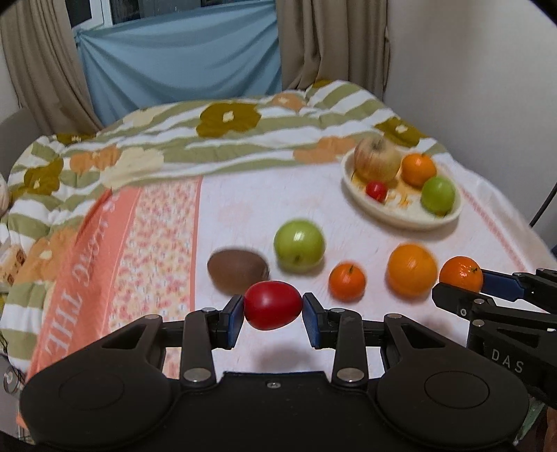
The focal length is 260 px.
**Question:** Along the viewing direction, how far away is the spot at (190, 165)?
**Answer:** 77.7 cm

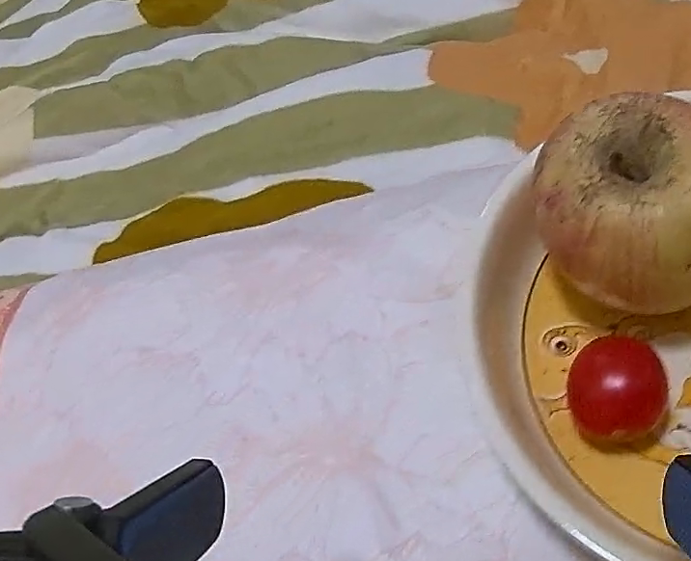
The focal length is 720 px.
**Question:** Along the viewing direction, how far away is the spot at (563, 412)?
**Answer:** 22.0 cm

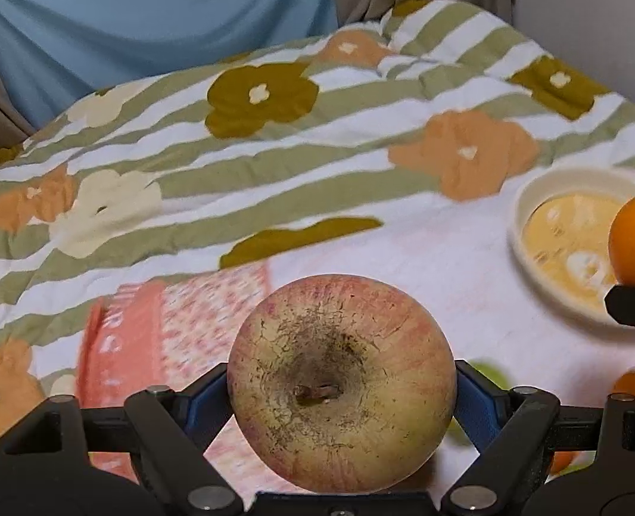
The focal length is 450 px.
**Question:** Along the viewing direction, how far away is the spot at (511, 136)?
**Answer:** 76.1 cm

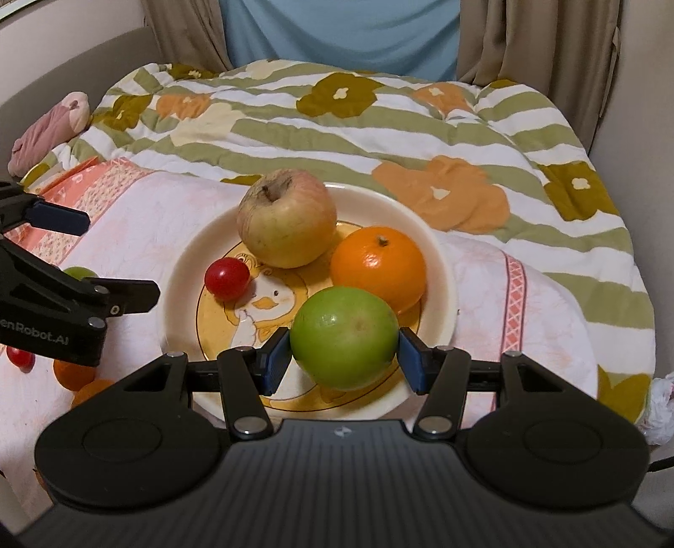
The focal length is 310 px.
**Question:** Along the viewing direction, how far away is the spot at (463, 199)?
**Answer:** 55.7 cm

